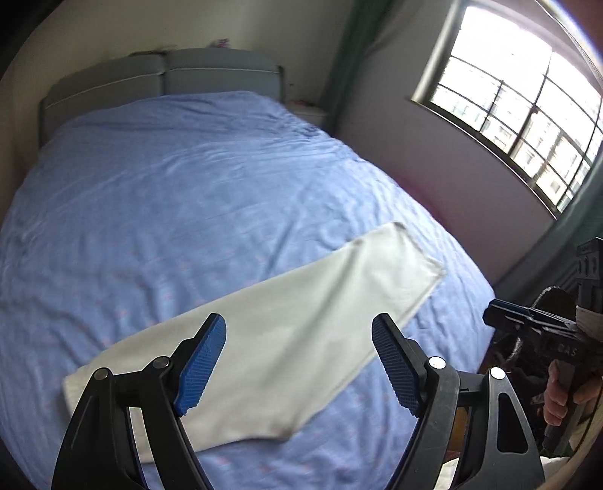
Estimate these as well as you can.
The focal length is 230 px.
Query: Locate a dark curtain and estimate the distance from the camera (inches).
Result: [339, 64], 62.7 in
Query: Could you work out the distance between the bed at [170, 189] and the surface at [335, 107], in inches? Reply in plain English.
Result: The bed at [170, 189] and the surface at [335, 107] are 73.9 in apart.
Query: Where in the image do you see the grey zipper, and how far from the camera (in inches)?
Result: I can't spot any grey zipper.
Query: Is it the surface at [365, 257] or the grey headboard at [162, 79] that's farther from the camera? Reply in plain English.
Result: Comparing the surface at [365, 257] with the grey headboard at [162, 79], the object at greater depth is the grey headboard at [162, 79].
